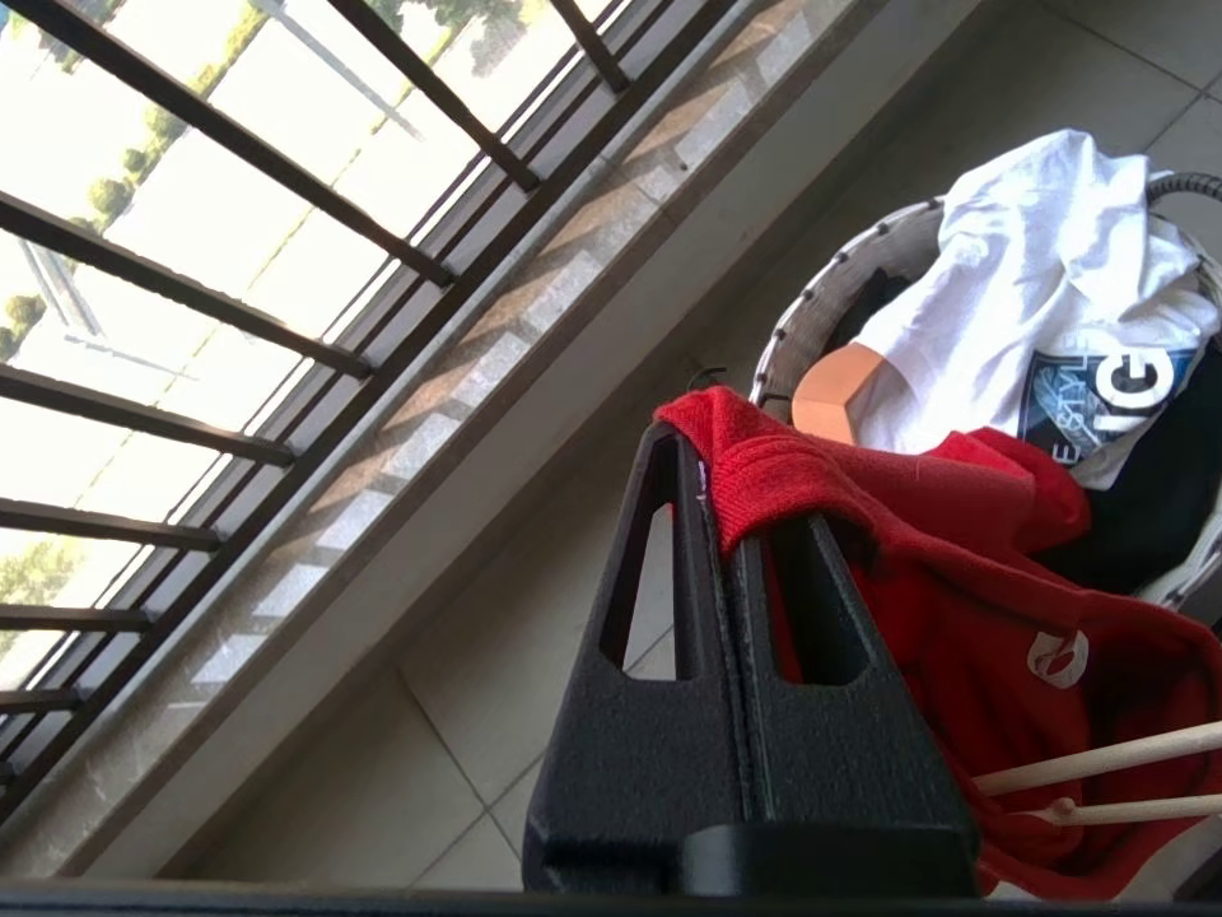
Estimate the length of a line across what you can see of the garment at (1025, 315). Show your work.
Physical span ≈ 19.0 cm
Opposite edges: (937, 260), (1166, 403)
Span in pixels = √((1166 - 937)² + (403 - 260)²) = 270 px
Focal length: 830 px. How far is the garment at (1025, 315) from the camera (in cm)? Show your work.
Depth = focal length × physical span / span in pixels = 830 × 19.0 / 270 = 58.4 cm
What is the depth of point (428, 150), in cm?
79.8
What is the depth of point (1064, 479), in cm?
57.1
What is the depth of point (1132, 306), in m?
0.567
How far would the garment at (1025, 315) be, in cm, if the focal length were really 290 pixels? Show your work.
Depth = focal length × physical span / span in pixels = 290 × 19.0 / 270 = 20.4 cm
